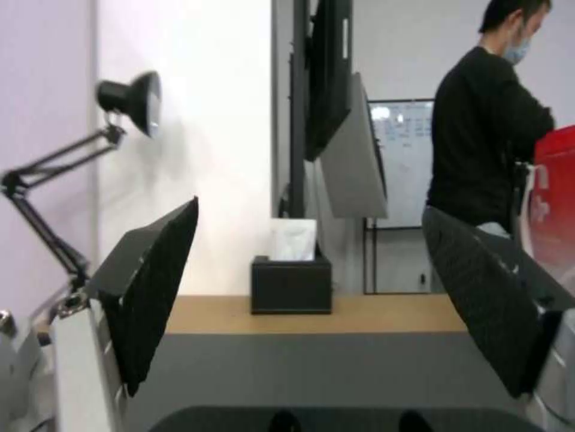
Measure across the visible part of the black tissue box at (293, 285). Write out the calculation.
Physical size ≈ 19.2 cm
Edge pixels: (251, 285), (331, 285)
Size in the image = 331 - 251 = 80 px
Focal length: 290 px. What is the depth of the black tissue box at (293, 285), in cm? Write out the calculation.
Distance from the camera = focal length · physical size / size in the image = 290 · 19.2 / 80 = 69.6 cm
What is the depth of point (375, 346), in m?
0.53
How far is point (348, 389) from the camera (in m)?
0.40
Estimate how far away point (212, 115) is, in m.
0.86
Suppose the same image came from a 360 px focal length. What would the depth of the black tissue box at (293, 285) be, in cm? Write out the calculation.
Distance from the camera = focal length · physical size / size in the image = 360 · 19.2 / 80 = 86.4 cm
